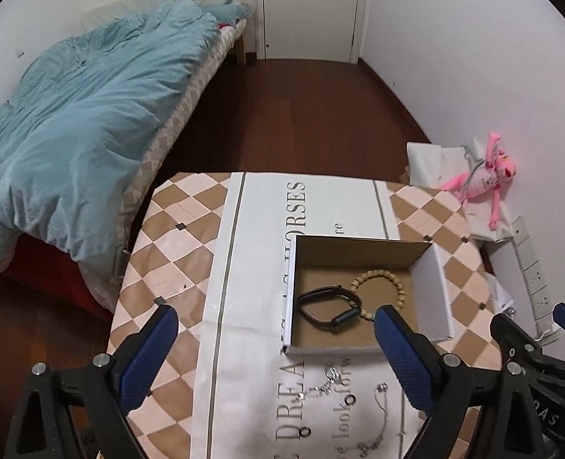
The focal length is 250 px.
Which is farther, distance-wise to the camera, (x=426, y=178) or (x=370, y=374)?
(x=426, y=178)

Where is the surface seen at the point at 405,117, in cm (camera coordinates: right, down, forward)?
(77.7, -70.6, 135.7)

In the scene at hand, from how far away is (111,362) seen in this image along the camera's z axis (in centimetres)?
6.1

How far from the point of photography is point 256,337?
27.7 cm

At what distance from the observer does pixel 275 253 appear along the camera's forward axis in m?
0.341

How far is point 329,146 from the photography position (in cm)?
118.3

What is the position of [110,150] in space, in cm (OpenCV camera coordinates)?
(-27.9, -13.2, 33.1)

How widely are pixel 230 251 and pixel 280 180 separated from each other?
0.151 m

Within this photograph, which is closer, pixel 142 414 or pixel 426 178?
pixel 142 414

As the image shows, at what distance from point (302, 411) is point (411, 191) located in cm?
39.1

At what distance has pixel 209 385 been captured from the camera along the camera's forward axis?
0.789 ft

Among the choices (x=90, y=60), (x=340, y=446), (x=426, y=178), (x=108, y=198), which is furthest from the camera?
(x=90, y=60)

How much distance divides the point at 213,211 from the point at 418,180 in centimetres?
76.6

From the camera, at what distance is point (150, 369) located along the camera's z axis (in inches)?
2.91

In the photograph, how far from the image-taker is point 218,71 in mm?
1767

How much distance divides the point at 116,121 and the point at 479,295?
669 millimetres

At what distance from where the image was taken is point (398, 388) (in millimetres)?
239

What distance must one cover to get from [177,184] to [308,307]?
30.0 cm

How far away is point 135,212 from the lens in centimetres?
44.6

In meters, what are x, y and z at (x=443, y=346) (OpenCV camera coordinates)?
(0.217, 0.155, 0.264)

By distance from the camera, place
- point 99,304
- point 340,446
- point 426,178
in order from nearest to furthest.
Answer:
point 340,446 < point 99,304 < point 426,178

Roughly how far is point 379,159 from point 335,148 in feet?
0.727

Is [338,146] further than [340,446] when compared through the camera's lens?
Yes
